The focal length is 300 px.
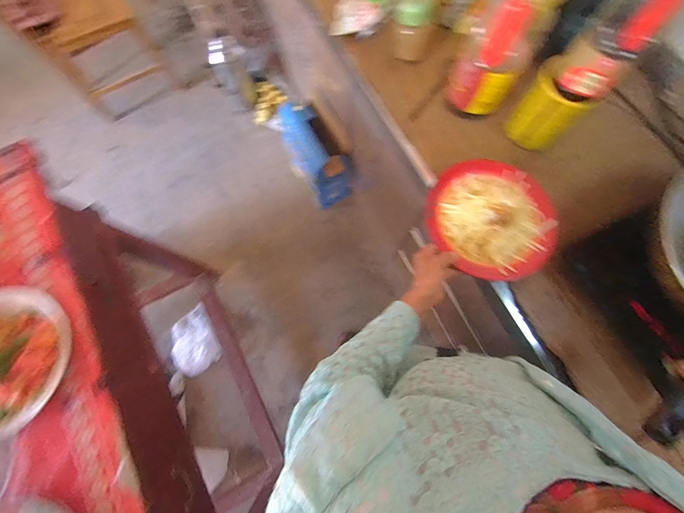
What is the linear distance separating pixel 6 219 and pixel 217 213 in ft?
3.30

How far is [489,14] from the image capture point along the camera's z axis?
2.187 ft

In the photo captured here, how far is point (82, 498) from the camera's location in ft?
1.34

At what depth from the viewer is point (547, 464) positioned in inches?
7.41

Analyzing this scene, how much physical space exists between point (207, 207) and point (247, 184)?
0.23 meters

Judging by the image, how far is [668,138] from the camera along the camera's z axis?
0.66 metres

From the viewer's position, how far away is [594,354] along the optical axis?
52.0 cm

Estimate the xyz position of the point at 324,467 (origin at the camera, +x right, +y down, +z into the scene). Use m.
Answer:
(-0.011, 0.128, 0.180)

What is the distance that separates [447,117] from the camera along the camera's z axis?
2.136 ft

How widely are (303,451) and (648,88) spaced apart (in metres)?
1.00

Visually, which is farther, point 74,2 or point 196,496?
point 74,2

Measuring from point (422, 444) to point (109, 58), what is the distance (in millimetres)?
1942

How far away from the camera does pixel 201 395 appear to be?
123.9cm

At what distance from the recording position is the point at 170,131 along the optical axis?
155.3cm

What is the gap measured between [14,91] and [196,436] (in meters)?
1.85

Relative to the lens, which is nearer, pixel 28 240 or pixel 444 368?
pixel 444 368

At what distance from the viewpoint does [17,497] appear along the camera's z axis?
15.93 inches

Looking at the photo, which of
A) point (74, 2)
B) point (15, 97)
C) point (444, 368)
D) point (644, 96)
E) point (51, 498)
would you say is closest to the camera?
point (444, 368)

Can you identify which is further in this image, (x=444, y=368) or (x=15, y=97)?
(x=15, y=97)

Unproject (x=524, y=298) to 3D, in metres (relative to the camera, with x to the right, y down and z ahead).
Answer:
(0.337, 0.077, 0.552)

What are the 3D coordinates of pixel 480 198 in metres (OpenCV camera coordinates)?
(0.253, -0.106, 0.547)

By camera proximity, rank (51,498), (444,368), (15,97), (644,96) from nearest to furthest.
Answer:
(444,368), (51,498), (644,96), (15,97)

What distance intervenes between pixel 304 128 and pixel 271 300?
0.75m
